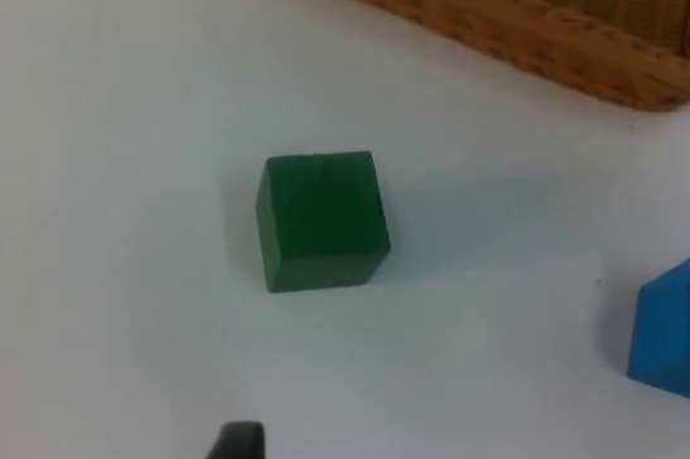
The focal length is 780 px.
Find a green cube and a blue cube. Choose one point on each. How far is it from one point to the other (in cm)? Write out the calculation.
Green cube: at (321, 214), depth: about 33.6 cm
Blue cube: at (660, 349), depth: about 35.7 cm
Offset across the image: about 16.5 cm
Depth offset = 35.7 - 33.6 = 2.1 cm
Total distance = sqrt(offset across the image^2 + depth offset^2) = sqrt(16.5^2 + 2.1^2) = 16.6 cm
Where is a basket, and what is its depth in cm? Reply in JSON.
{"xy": [560, 33], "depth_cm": 37.4}
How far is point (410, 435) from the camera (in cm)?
35.5
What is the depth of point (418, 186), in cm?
40.3
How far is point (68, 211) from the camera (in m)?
0.37
